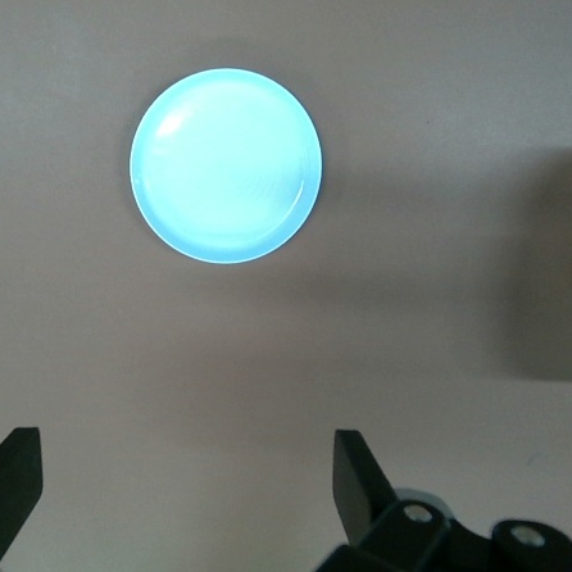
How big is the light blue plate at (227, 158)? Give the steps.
Actual span ≈ 18.5 cm
Opposite edges: (226, 69), (226, 262)
Apparent span = 262 − 69 = 193 px
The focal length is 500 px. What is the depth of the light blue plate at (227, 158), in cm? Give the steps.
Depth = focal length × actual span / apparent span = 500 × 18.5 / 193 = 47.9 cm
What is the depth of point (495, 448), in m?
0.58
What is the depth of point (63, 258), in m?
0.52
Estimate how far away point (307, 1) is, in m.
0.46
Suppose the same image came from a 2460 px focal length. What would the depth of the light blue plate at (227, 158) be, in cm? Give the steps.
Depth = focal length × actual span / apparent span = 2460 × 18.5 / 193 = 235.8 cm
